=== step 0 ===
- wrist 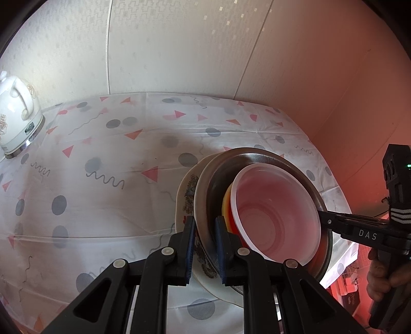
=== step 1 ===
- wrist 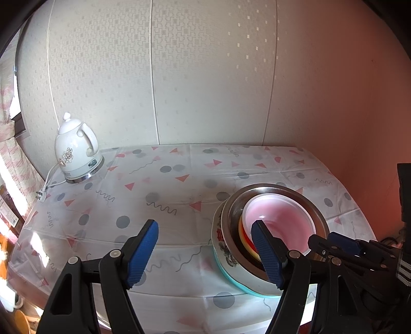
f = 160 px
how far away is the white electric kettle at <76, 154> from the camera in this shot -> Approximately 31.9 cm
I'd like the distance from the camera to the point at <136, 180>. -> Approximately 37.0 cm
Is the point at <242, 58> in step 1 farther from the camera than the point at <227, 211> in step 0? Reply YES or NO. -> YES
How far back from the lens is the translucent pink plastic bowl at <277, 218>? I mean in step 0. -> Approximately 18.3 cm
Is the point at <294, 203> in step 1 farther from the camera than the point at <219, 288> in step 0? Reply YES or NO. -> YES
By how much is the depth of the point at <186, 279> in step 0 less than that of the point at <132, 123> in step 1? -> 39.1 cm
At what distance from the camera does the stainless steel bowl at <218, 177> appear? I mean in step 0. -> Approximately 15.7 cm
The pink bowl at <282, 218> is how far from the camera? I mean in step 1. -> Approximately 23.7 cm
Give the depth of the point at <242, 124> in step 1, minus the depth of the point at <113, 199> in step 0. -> 34.2 cm
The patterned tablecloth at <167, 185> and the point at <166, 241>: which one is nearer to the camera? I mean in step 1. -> The point at <166, 241>
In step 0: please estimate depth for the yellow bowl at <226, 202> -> Approximately 13.7 cm
